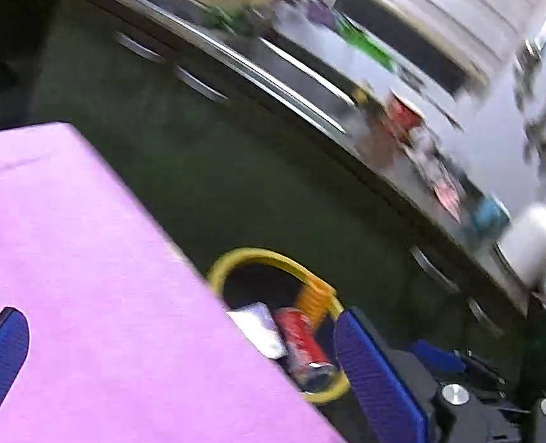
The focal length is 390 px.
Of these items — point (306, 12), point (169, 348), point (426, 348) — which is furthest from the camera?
point (306, 12)

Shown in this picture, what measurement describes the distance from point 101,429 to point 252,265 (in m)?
0.35

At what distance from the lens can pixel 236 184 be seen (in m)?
0.84

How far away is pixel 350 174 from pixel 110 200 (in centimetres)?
49.4

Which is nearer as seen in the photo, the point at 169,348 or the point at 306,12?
the point at 169,348

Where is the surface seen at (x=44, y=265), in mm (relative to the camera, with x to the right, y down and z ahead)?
(-181, 37, 276)

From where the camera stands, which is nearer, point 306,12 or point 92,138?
point 92,138

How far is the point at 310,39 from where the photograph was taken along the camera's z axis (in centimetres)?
117.9

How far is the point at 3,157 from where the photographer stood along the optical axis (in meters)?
0.31

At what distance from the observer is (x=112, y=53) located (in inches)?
31.65

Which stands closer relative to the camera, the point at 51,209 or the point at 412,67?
the point at 51,209

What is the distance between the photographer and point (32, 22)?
0.84 m

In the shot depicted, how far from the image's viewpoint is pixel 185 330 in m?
0.33

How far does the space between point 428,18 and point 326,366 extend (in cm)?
114.6

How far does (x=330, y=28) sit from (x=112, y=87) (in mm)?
723

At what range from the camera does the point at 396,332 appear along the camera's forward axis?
84.7 centimetres

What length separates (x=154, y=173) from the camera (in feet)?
2.94

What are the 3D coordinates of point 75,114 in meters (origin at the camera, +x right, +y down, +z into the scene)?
(-0.511, -0.285, 0.910)

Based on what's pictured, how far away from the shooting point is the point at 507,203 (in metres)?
1.17

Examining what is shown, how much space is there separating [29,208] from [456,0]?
4.358 ft

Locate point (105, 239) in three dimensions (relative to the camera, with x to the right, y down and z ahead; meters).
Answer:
(-0.153, 0.017, 0.338)

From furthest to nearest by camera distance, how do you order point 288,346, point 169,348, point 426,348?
point 288,346 → point 426,348 → point 169,348

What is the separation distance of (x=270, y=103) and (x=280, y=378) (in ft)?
1.78
